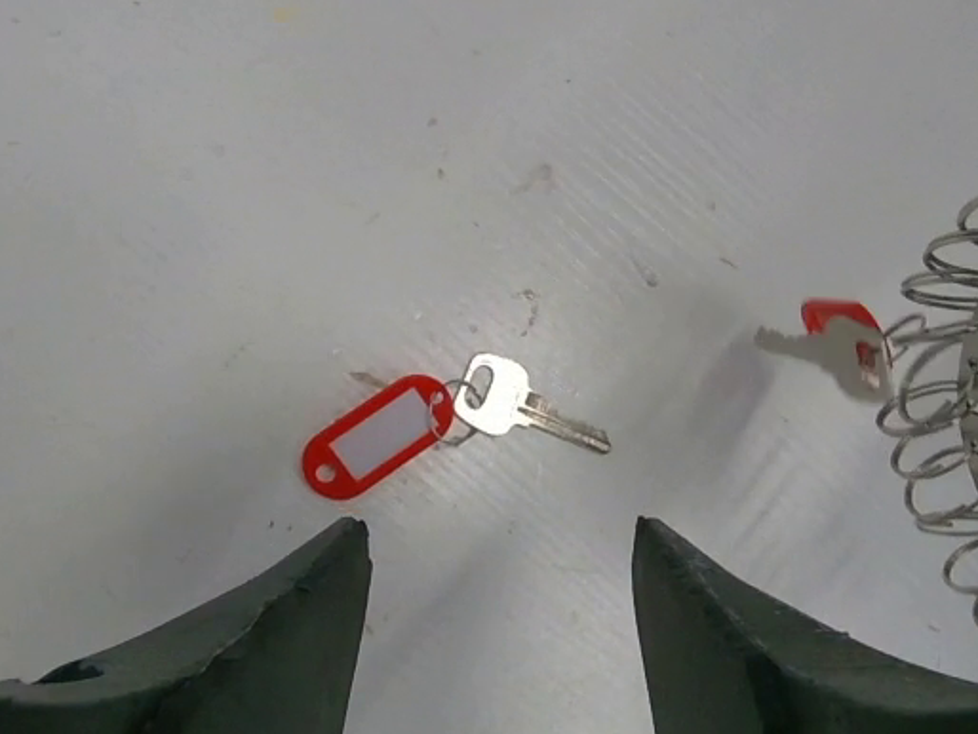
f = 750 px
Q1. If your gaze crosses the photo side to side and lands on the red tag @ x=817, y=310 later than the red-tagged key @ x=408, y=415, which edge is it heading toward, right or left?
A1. right

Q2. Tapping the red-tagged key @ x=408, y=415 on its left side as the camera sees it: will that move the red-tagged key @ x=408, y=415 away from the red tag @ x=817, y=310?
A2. no

